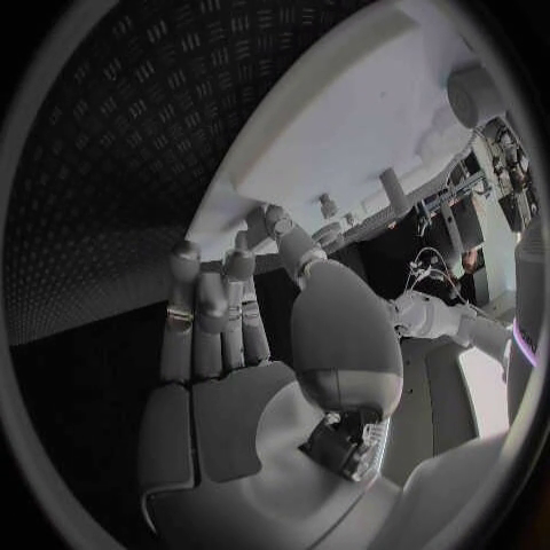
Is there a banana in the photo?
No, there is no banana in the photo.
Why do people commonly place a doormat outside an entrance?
People commonly place a doormat outside an entrance so that dirt and moisture can be wiped from shoes before entering.
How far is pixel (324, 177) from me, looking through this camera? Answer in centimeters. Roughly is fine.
approximately 9 cm
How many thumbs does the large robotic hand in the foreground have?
One thumb.
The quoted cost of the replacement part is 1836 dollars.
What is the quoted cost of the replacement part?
The quoted cost of the replacement part is 1836 dollars.
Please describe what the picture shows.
The picture is a dim, wide-angle view of a grey robotic hand beside a pale table, with several small objects on the table and cluttered equipment in the background.
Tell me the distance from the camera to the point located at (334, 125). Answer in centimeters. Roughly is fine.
approximately 5 cm
